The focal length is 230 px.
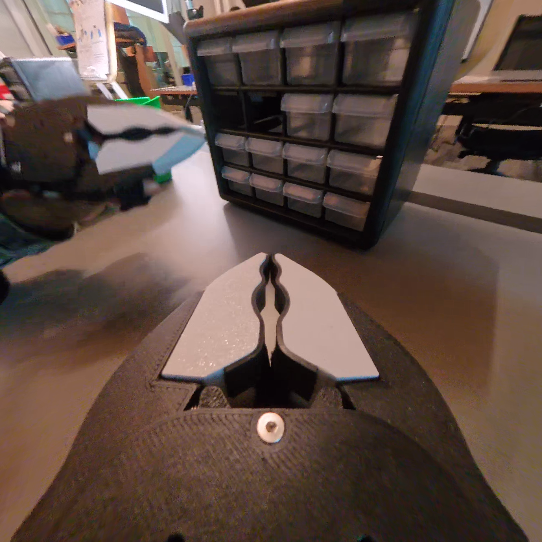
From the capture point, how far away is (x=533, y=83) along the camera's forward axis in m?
0.964

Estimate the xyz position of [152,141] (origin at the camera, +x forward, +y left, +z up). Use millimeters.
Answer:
(193, 101, 110)

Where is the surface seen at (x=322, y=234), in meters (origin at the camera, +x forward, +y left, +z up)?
(0.303, -0.069, 0.049)

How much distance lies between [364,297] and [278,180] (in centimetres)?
18.8

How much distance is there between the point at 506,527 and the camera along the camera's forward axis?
0.041 metres

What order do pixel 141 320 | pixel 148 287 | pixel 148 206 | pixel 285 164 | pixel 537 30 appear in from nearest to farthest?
pixel 141 320 < pixel 148 287 < pixel 285 164 < pixel 148 206 < pixel 537 30

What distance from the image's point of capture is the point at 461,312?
210 millimetres

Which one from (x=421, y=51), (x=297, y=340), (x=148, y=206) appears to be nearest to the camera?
(x=297, y=340)

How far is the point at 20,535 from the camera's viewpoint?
0.039 metres

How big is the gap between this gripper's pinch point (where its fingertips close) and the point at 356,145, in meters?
0.164

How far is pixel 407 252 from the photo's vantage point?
27.7 cm

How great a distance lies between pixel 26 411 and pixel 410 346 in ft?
0.979

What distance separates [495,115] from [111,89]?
185.1cm

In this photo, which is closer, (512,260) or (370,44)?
(370,44)

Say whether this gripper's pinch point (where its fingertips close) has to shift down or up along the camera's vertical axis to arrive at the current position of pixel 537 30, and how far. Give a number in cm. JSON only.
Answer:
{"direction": "up", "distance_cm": 145.4}

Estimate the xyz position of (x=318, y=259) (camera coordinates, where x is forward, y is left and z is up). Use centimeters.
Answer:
(27.7, -5.8, 1.4)

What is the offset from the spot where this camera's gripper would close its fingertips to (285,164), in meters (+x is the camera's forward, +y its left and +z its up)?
(0.145, -0.019, 0.127)

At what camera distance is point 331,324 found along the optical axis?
3.19 inches

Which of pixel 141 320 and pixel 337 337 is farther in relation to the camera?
pixel 141 320

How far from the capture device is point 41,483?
0.137 m

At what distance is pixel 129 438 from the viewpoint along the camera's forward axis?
2.01 inches

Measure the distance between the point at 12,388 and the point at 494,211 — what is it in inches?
22.94

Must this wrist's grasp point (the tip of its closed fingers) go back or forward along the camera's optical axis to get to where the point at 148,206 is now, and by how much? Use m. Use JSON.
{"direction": "forward", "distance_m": 0.260}

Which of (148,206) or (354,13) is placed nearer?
(354,13)

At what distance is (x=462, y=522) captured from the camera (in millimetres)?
38

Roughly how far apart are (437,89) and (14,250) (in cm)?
43.3

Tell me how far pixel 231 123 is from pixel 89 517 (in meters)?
0.369
